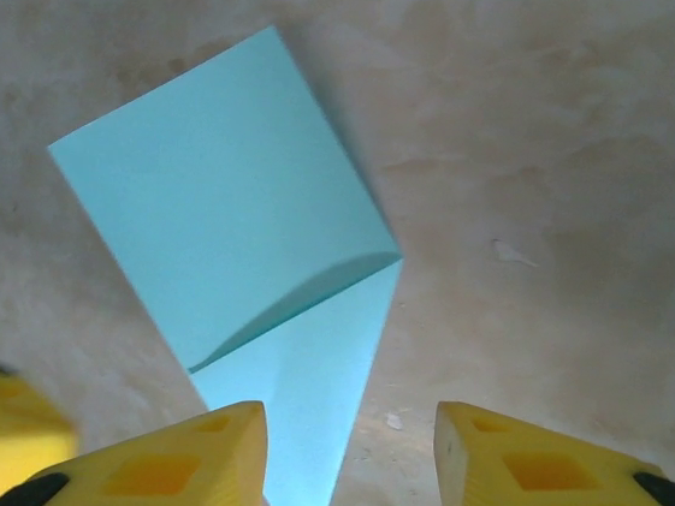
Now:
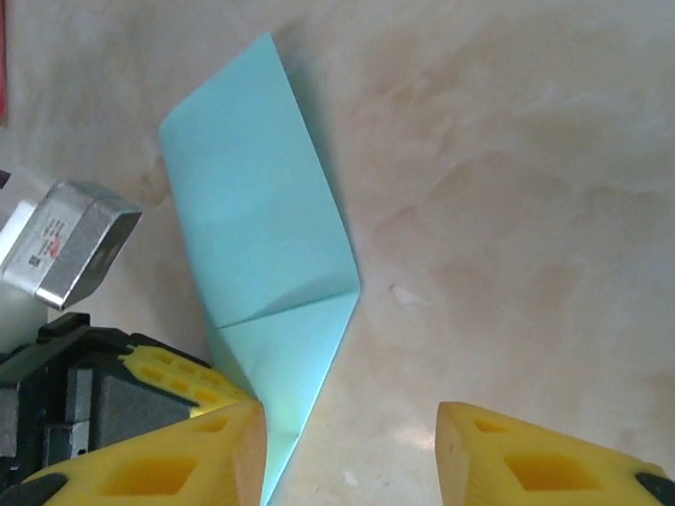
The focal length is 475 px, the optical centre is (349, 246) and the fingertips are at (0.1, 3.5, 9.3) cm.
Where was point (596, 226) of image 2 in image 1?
out of view
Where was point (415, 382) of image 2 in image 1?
[497, 336]
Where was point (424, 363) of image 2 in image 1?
[512, 318]
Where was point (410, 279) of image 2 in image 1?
[518, 236]
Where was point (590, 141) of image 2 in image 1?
out of view
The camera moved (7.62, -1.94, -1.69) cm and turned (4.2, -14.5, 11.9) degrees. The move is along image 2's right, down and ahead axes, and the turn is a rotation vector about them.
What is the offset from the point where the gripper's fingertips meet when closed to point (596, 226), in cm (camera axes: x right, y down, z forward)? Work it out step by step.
In image 1: out of view, so can't triangulate
Estimated depth ≈ 12.6 cm
Right of the camera = (x − centre x) × depth ÷ focal length = (596 − 349) × 12.6 ÷ 475 = 6.6 cm
Down from the camera = (y − centre y) × depth ÷ focal length = (226 − 246) × 12.6 ÷ 475 = -0.5 cm
Offset = (right, down, depth) − fingertips = (6.6, -0.5, 12.6) − (0.1, 3.5, 9.3) = (6.5, -4.0, 3.3) cm
If I closed now, would that point be between the fingertips? no
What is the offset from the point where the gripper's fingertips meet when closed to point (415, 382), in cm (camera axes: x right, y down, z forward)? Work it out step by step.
In image 1: (497, 336)
Lens distortion: small
Corrected for the turn = (497, 336) rotated by (-4.2, 14.5, -11.9) degrees = (669, 336)
Parallax in x = 669 − 415 = 254 px
Pixels from centre = 669 − 349 = 320 px
Depth = (focal length × move right − pixels from centre × move ahead) ÷ parallax = (475 × 7.62 − 320 × (-1.69)) ÷ 254 = (3619.5 − (-540.8)) ÷ 254 = 4160.3 ÷ 254 = 16.4 cm
Right of the camera = (x − centre x) × depth ÷ focal length = (415 − 349) × 16.4 ÷ 475 = 2.3 cm
Down from the camera = (y − centre y) × depth ÷ focal length = (382 − 246) × 16.4 ÷ 475 = 4.7 cm
Offset = (right, down, depth) − fingertips = (2.3, 4.7, 16.4) − (0.1, 3.5, 9.3) = (2.2, 1.2, 7.1) cm
If I closed now, would that point be between the fingertips? no
